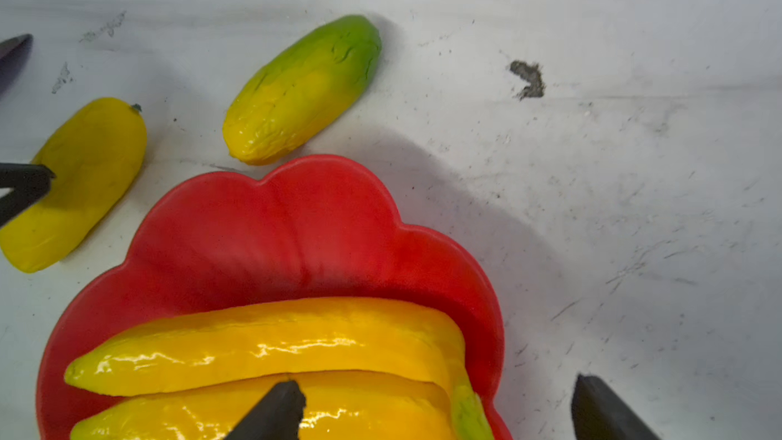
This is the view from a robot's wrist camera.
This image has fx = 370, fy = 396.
Q: Which would a vertical shutter slit moving right-to-left across the frame expose first, the green-yellow fruit located at (312, 82) or the yellow ridged fruit located at (94, 151)?
A: the green-yellow fruit
Q: After turning the image a quarter turn counterclockwise, would the green-yellow fruit located at (312, 82) sit above or below the yellow ridged fruit located at (94, 151)?
A: above
Q: Sweeping your gaze up the frame from its lower edge, which would you notice first, the green-yellow fruit located at (312, 82) or the yellow ridged fruit located at (94, 151)?
A: the yellow ridged fruit
Q: If an object at the centre and the red fruit bowl located at (238, 239) were listed from right to left, would the red fruit bowl located at (238, 239) be listed after or before the centre object?
A: after
